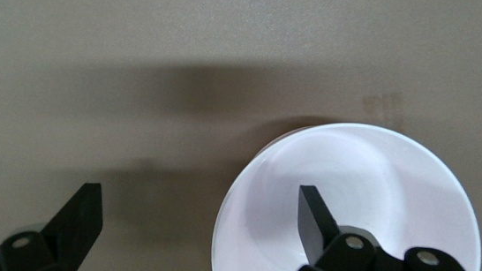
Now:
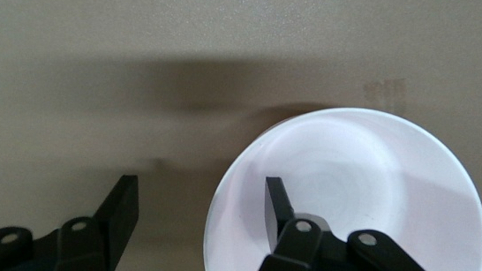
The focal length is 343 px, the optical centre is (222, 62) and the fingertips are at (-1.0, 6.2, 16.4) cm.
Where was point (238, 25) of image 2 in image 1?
[241, 31]
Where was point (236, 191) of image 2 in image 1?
[241, 200]
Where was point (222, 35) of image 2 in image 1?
[226, 43]
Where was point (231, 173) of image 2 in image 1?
[238, 182]
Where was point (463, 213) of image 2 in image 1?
[458, 223]
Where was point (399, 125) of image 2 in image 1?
[398, 141]
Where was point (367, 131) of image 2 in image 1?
[367, 144]
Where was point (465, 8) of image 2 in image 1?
[459, 24]
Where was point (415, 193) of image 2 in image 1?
[413, 203]
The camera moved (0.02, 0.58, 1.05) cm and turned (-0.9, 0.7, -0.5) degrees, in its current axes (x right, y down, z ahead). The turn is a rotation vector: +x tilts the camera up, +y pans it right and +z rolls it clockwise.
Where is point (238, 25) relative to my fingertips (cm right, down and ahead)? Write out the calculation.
Same point in image 1: (241, 31)
Lens distortion: small
With the camera's turn undone = (241, 31) rotated by (0.9, -0.7, 0.5) degrees = (237, 26)
Disparity in x = 237 - 238 = -1 px, too small to triangulate
Depth by eye: about 18.4 cm
Right of the camera = (x - centre x) * depth / focal length = (238 - 222) * 18.4 / 343 = 0.9 cm
Down from the camera = (y - centre y) * depth / focal length = (25 - 62) * 18.4 / 343 = -2.0 cm
From the fingertips = (right, down, depth) - fingertips = (0.9, -2.0, 18.4) - (-1.0, 6.2, 16.4) = (1.9, -8.2, 2.0) cm
Would closing now pinch that exact spot? no
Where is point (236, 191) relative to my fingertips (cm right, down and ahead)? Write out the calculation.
Same point in image 1: (241, 200)
Lens distortion: small
With the camera's turn undone = (241, 200) rotated by (0.9, -0.7, 0.5) degrees = (236, 194)
Disparity in y = 194 - 191 = 3 px, too small to triangulate
Depth by eye: about 18.3 cm
Right of the camera = (x - centre x) * depth / focal length = (236 - 222) * 18.3 / 343 = 0.7 cm
Down from the camera = (y - centre y) * depth / focal length = (191 - 62) * 18.3 / 343 = 6.9 cm
From the fingertips = (right, down, depth) - fingertips = (0.7, 6.9, 18.3) - (-1.0, 6.2, 16.4) = (1.7, 0.7, 1.9) cm
Would closing now pinch that exact spot? no
